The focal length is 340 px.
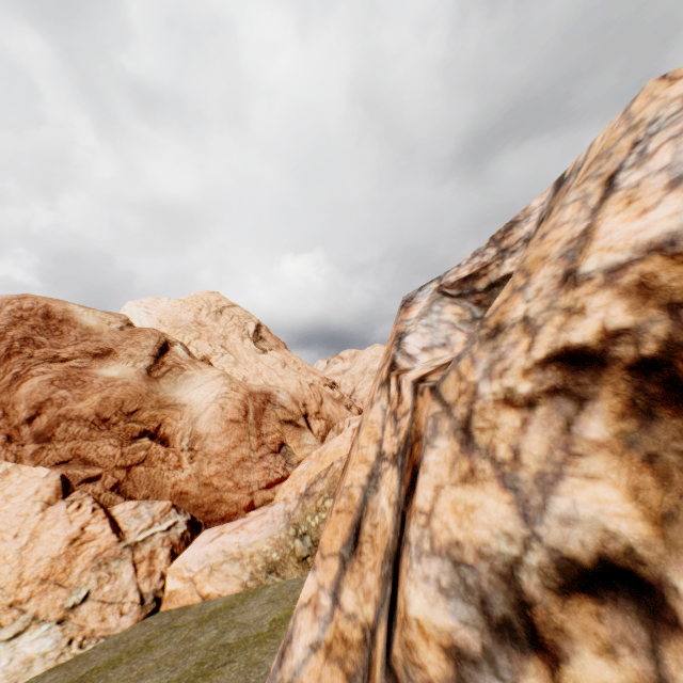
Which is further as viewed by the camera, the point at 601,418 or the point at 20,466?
the point at 20,466

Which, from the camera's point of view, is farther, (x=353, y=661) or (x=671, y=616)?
(x=353, y=661)

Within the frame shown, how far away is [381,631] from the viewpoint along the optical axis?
313 centimetres

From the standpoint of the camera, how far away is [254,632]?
807 centimetres

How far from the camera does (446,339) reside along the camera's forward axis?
5.61m

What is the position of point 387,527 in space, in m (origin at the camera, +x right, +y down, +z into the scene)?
(0.49, 1.98, 3.64)

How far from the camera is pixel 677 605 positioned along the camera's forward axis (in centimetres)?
173

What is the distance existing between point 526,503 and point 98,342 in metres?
19.8

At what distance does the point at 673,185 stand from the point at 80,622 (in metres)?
15.5

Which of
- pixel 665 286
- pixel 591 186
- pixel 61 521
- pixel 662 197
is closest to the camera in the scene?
pixel 665 286

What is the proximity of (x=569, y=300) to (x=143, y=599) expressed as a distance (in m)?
14.7

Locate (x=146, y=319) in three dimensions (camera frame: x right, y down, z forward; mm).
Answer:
(-15612, -1754, 27375)

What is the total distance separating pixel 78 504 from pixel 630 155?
17.6 metres

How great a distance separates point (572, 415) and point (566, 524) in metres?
0.68

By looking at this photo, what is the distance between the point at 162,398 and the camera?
16625 millimetres

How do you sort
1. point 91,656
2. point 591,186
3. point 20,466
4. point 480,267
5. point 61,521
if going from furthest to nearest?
point 20,466 → point 61,521 → point 91,656 → point 480,267 → point 591,186

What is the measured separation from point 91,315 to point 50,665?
13963mm

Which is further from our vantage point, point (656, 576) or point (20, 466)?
point (20, 466)

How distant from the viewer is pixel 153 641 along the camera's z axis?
8.88 metres

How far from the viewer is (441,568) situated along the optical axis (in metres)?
2.54

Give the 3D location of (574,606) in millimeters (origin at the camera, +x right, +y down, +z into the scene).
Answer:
(1387, 1577, 2031)

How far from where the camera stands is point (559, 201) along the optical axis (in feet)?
15.9

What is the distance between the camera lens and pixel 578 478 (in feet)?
7.13
